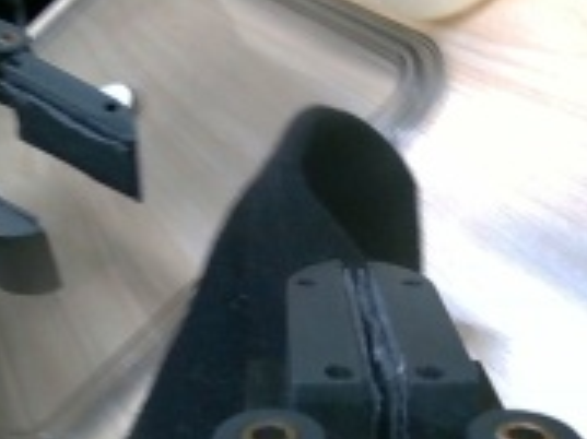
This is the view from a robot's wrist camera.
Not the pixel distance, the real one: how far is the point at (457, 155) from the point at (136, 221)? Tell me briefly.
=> 130 mm or so.
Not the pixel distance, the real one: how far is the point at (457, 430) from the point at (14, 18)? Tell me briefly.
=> 168 mm or so.
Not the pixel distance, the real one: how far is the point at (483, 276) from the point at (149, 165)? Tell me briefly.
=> 164 mm or so.
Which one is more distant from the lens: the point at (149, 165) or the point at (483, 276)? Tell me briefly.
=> I think the point at (149, 165).
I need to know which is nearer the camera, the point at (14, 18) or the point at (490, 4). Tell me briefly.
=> It's the point at (14, 18).
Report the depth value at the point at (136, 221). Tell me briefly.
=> 278 mm.
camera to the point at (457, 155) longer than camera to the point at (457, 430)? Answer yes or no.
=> Yes
